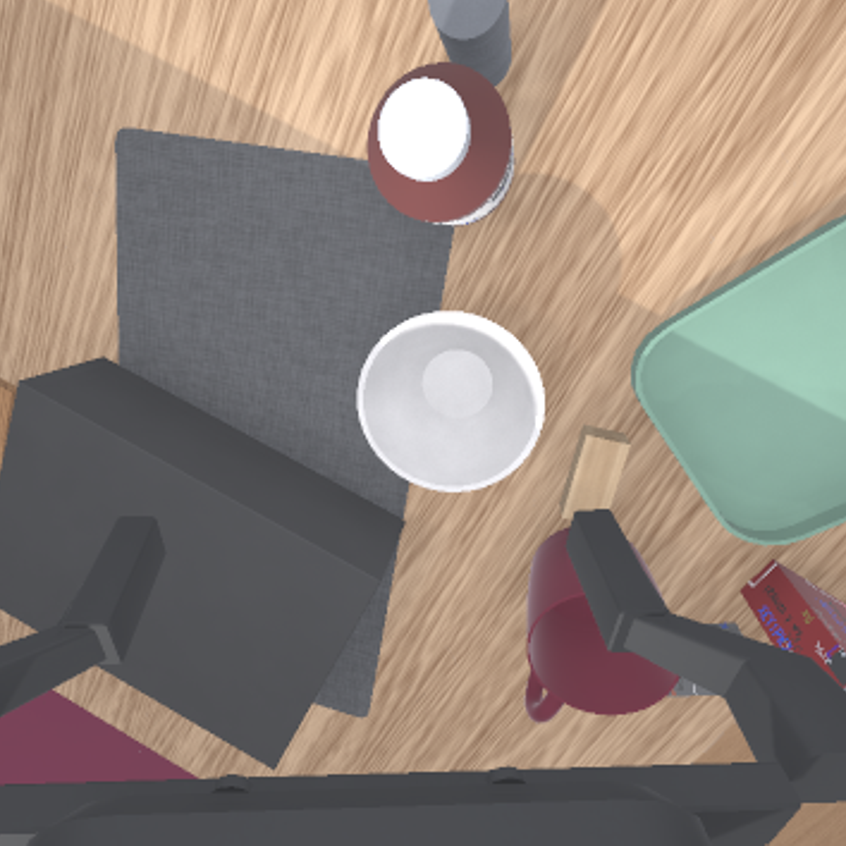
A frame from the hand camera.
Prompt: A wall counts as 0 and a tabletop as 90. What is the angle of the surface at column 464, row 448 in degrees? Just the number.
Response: 32

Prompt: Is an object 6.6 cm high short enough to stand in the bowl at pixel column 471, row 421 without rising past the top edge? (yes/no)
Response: No.

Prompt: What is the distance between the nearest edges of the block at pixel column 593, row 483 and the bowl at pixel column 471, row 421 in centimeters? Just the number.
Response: 3.6

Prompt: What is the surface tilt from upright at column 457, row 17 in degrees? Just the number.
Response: 90

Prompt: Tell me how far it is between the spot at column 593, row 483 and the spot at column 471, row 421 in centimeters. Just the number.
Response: 7.5

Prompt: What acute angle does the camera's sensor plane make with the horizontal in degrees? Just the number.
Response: 20

